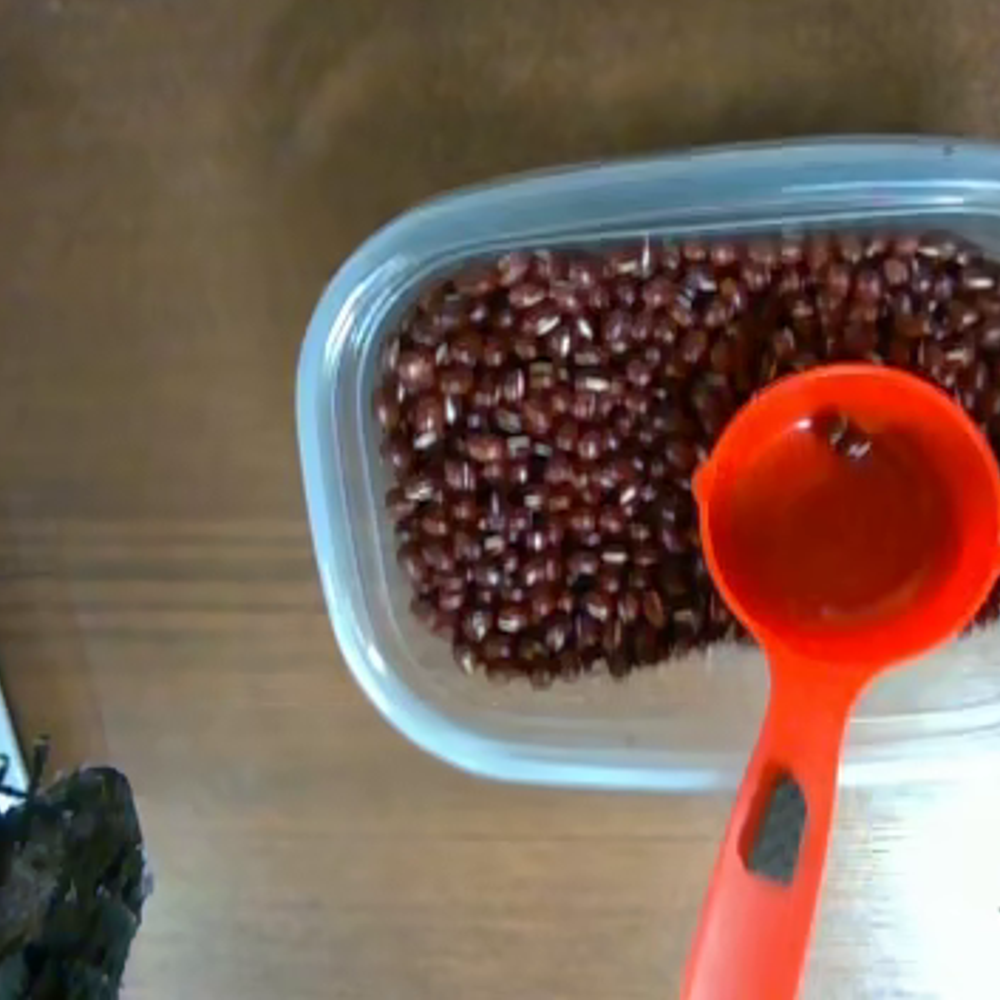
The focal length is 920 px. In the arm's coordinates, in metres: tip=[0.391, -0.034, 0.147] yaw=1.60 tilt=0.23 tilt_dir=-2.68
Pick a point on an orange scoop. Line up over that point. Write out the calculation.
Orange scoop: pixel (854, 519)
Going straight down, the gripper lands at: (642, 542)
Offset right in the picture ~ 0.044 m
Offset up in the picture ~ 0.006 m
Picture right, in the arm's axes = (cos(yaw), sin(yaw)) = (cos(1.60), sin(1.60)) = (-0.029, 1.000)
Picture up, in the arm's axes = (-sin(yaw), cos(yaw)) = (-1.000, -0.029)
Move = offset right * picture right + offset up * picture up = 0.044 * (-0.029, 1.000) + 0.006 * (-1.000, -0.029) = (-0.007, 0.044) m
New position = tip + move = (0.391, -0.034) + (-0.007, 0.044) = (0.384, 0.010) m
Distance to move = sqrt((-0.007)**2 + 0.044**2) = 0.045 m
Already lined up (within 0.02 m)? 0.045 >= 0.02, so no
